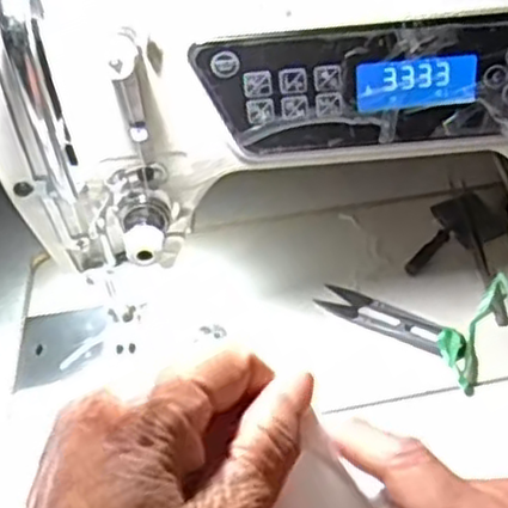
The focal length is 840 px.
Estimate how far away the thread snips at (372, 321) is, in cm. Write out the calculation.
Opposite edges: (315, 300), (440, 350)
True size ≈ 8.2 cm
Size in pixels = sqrt((440 - 315)^2 + (350 - 300)^2) = 135 px
Distance = focal length * true size / size in pixels = 840 * 8.2 / 135 = 51.0 cm
